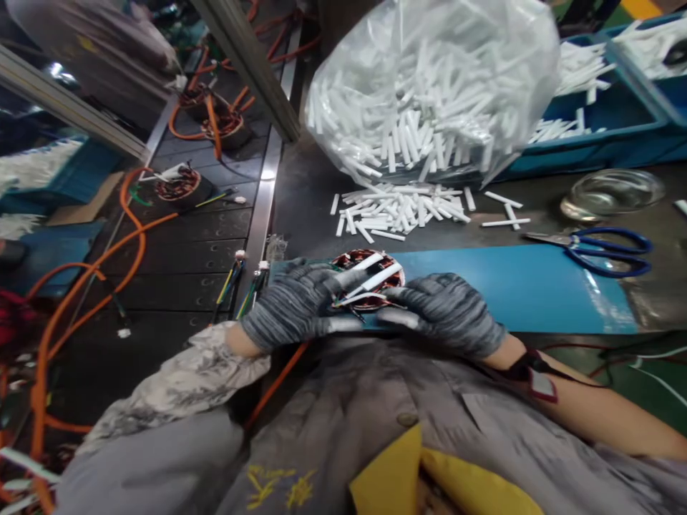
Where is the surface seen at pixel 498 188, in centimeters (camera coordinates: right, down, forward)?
(26.8, -16.0, 40.2)

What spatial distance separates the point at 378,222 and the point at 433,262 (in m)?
0.130

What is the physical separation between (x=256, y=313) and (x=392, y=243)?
25.9cm

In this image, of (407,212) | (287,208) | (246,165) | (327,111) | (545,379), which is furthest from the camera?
(246,165)

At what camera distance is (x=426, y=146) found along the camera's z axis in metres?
0.326

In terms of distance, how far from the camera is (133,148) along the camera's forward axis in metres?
0.684

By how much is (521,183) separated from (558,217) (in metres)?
0.100

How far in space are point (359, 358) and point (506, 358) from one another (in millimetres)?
207

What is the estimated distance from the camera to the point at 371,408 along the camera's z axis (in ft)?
0.760

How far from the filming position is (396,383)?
28.4 cm

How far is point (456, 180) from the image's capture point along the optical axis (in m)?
0.391

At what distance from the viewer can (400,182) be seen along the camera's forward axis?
0.370m

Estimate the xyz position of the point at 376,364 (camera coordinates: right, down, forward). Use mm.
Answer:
(49, 215, 341)

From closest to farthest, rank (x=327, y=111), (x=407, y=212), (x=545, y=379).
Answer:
(x=545, y=379) < (x=327, y=111) < (x=407, y=212)

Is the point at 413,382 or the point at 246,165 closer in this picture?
the point at 413,382

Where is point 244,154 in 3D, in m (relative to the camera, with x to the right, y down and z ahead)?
(-0.266, -0.365, 0.589)

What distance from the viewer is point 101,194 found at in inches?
25.80

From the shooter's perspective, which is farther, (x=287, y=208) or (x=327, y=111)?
(x=287, y=208)

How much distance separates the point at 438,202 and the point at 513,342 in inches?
11.11

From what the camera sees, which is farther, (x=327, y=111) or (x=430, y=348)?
(x=430, y=348)

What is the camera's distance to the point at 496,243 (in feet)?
1.188

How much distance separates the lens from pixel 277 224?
1.561 ft

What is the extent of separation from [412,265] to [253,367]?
0.931 ft
